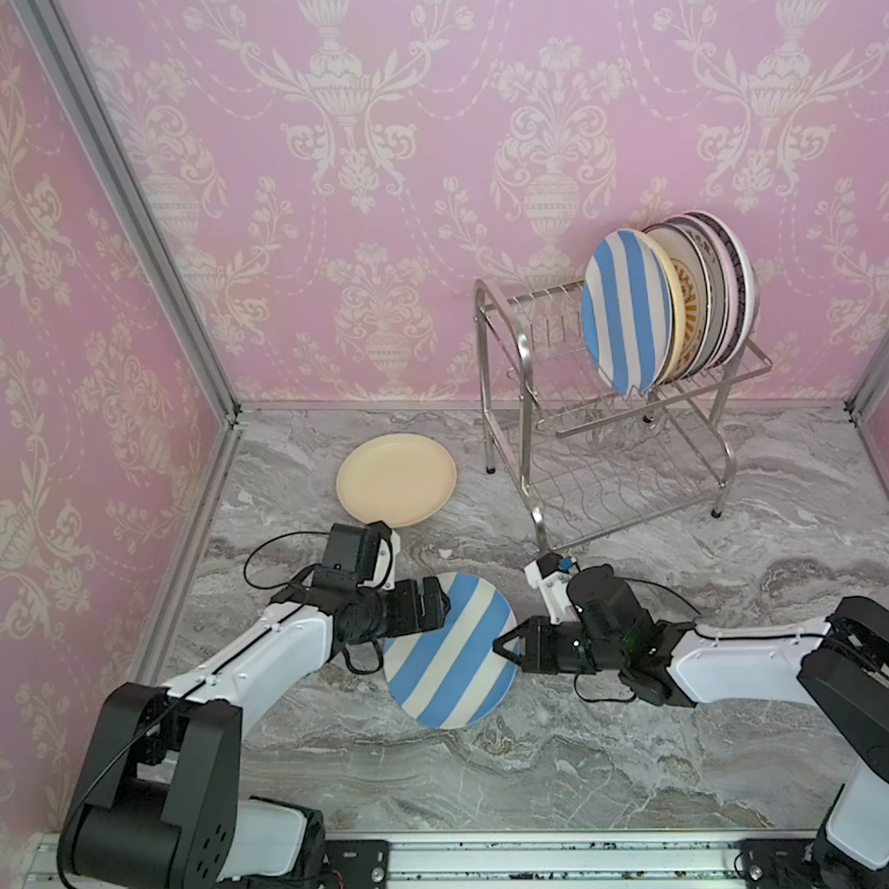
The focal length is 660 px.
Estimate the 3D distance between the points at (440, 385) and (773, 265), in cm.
60.8
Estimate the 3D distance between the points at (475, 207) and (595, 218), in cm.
17.8
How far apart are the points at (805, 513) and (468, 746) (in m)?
0.651
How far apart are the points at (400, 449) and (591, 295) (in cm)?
44.5
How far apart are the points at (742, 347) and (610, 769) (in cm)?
55.6
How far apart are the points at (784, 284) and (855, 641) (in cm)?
70.7
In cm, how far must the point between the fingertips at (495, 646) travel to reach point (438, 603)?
10.3
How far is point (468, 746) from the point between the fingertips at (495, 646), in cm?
13.1
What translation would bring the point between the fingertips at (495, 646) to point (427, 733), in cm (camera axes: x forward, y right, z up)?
-0.2, -8.8, -11.4
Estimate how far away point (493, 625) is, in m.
0.883
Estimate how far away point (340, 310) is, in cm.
111.6
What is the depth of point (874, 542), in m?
1.048
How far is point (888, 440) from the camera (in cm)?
119.4
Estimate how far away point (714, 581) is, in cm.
100.3
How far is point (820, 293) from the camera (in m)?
1.080
